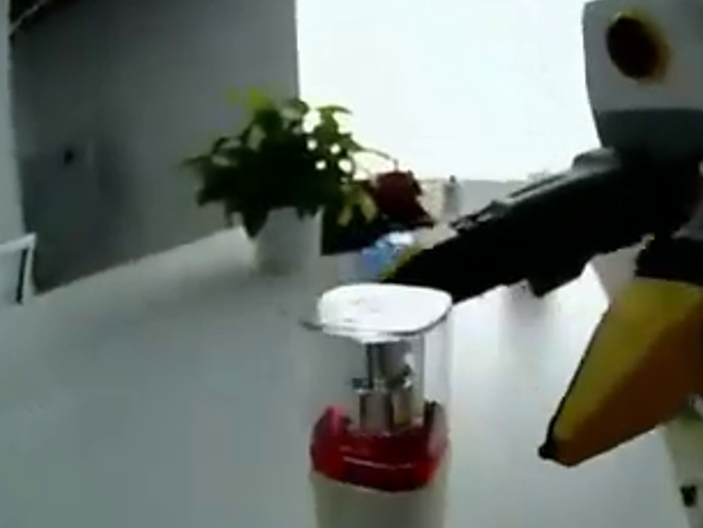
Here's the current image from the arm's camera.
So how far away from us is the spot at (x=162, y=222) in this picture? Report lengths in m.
Approx. 2.568 metres

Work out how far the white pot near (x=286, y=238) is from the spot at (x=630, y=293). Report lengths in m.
Approx. 0.830 metres

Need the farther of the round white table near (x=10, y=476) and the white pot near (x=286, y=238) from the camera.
The white pot

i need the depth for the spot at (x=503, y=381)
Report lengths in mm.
Approx. 440 millimetres

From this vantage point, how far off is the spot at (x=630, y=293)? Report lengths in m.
Approx. 0.106 metres

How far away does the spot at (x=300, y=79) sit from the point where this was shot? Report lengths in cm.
Approx. 229.4 centimetres

